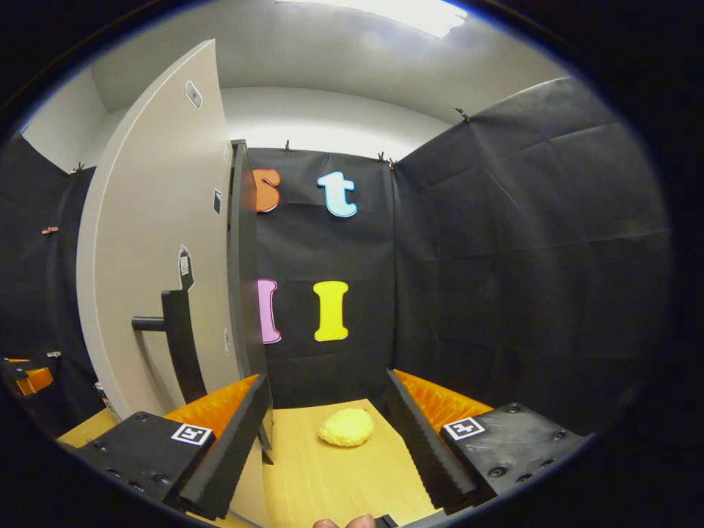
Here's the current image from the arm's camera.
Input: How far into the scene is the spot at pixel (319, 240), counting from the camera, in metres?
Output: 0.295 metres
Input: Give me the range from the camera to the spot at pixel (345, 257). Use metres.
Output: 0.305 metres
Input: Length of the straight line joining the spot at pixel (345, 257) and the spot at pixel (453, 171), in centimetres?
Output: 18.1 centimetres
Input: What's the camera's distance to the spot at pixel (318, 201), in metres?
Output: 0.303 metres
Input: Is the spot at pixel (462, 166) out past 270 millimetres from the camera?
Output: no
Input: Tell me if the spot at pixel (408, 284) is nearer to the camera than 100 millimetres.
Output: no
